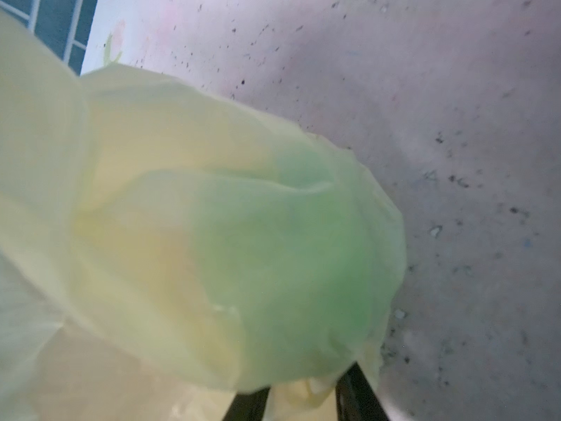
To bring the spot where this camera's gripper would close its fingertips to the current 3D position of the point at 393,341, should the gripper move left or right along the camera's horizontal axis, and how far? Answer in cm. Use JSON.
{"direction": "right", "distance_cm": 4.2}

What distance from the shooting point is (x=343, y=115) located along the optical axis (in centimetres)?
12.0

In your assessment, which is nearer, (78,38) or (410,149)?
(410,149)

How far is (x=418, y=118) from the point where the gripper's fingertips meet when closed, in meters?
0.11

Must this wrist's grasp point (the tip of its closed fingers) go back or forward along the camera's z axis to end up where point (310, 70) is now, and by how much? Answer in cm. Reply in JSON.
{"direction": "forward", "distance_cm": 4.3}

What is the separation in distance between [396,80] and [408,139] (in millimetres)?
27

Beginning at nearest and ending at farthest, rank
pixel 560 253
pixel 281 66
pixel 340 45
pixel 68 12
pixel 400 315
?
pixel 560 253 → pixel 400 315 → pixel 340 45 → pixel 281 66 → pixel 68 12

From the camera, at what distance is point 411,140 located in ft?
0.33

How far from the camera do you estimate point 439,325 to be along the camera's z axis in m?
0.09

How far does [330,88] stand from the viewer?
0.414 feet

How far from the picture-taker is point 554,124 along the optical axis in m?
0.07

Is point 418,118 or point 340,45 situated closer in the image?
point 418,118

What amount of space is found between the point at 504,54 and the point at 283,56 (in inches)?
4.32

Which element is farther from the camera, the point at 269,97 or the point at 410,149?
the point at 269,97

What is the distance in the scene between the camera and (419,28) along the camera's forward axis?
103 mm

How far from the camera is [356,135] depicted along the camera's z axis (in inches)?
4.54

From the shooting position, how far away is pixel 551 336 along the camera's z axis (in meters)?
0.07

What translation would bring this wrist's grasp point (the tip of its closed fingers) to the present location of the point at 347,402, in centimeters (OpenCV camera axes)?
(1.1, -0.5, -3.0)

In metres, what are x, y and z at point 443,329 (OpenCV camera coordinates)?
(0.064, 0.044, 0.086)

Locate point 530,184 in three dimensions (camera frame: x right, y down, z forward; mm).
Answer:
(87, -9, 75)

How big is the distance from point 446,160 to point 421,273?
0.145 feet

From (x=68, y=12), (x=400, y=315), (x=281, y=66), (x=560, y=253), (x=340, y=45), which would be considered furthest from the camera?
(x=68, y=12)

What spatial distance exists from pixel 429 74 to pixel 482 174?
4.6 centimetres

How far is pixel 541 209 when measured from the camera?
73 mm

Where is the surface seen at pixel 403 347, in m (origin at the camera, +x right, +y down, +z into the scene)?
(0.052, 0.054, 0.094)

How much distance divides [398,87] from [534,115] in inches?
1.95

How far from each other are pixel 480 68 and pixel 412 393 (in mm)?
124
